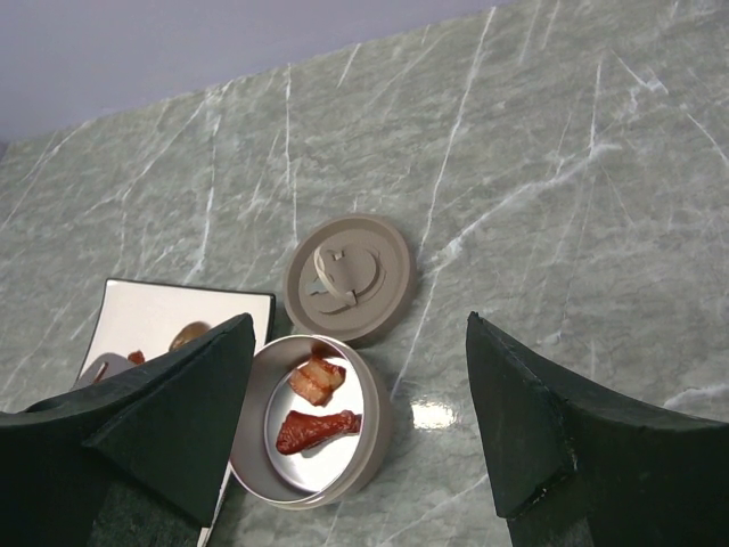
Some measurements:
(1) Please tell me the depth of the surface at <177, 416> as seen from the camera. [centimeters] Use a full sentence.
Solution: The photo places the surface at <177, 416> at a depth of 9.2 centimetres.
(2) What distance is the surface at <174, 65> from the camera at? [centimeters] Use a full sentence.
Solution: Measured from the camera, the surface at <174, 65> is 56.4 centimetres away.
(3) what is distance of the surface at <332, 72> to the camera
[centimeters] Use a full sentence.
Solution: The camera sees the surface at <332, 72> at a depth of 50.5 centimetres.
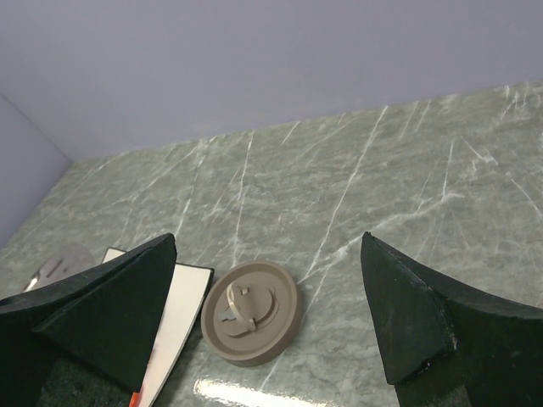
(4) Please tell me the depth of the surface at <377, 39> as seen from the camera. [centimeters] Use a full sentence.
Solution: The photo places the surface at <377, 39> at a depth of 46.2 centimetres.
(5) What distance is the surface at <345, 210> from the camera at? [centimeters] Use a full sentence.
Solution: Measured from the camera, the surface at <345, 210> is 42.2 centimetres away.
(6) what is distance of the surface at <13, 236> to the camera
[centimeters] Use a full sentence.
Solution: The camera sees the surface at <13, 236> at a depth of 71.6 centimetres.
